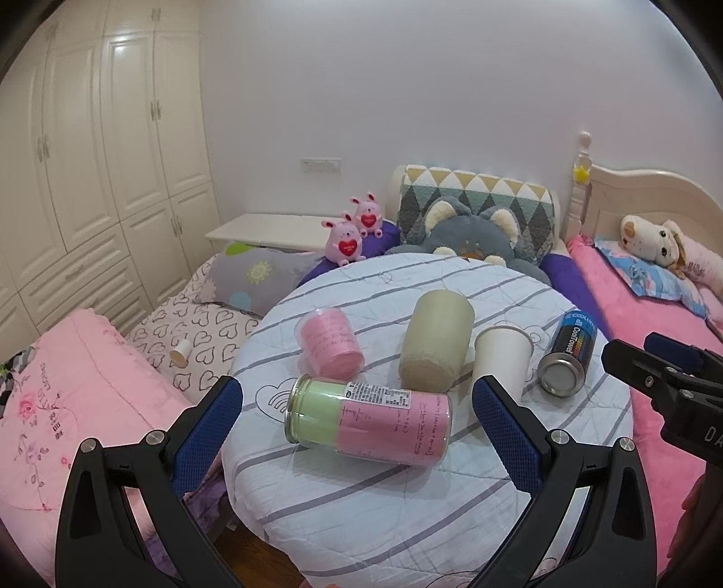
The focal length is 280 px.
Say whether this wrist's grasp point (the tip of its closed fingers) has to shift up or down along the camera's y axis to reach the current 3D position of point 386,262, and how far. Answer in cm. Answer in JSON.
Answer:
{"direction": "up", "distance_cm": 10.5}

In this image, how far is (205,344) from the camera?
3.210 feet

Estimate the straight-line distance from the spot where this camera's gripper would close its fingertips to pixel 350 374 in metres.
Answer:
0.177

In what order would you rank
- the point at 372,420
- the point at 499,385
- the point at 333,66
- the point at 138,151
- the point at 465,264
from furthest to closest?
the point at 138,151, the point at 333,66, the point at 465,264, the point at 372,420, the point at 499,385

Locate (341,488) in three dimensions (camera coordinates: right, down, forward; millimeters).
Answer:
(-13, 166, 201)

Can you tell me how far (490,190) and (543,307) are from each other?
30.95 inches

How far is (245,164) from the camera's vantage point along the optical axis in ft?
5.172

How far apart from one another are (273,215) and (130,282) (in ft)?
3.448

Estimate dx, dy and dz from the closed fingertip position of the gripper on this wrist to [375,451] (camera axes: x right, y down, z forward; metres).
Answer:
(0.016, 0.088, 0.068)

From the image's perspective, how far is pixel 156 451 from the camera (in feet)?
0.183

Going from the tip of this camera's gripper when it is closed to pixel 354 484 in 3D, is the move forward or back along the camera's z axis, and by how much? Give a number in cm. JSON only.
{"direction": "forward", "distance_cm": 7.4}

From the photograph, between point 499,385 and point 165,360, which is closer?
point 499,385

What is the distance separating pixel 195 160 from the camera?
1.579 metres

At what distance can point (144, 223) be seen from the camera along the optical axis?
4.423ft

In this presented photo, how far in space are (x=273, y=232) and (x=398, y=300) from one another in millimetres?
1158

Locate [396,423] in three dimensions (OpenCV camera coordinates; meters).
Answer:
(0.031, 0.097, 0.198)

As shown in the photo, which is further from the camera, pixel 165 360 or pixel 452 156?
pixel 452 156

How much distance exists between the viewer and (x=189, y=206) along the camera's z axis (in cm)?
165.1

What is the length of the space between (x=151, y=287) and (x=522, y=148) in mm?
2243

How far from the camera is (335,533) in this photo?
6.53 inches

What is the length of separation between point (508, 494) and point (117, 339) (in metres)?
1.106

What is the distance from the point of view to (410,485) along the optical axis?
0.201 metres

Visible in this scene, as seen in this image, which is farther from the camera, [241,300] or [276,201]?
[276,201]

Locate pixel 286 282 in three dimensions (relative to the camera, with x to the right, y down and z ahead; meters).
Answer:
(-0.276, -0.060, 1.081)

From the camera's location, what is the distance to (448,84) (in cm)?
91.3

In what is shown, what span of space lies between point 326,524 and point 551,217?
1199mm

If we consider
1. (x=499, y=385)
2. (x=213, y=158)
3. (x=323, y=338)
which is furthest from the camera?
(x=213, y=158)
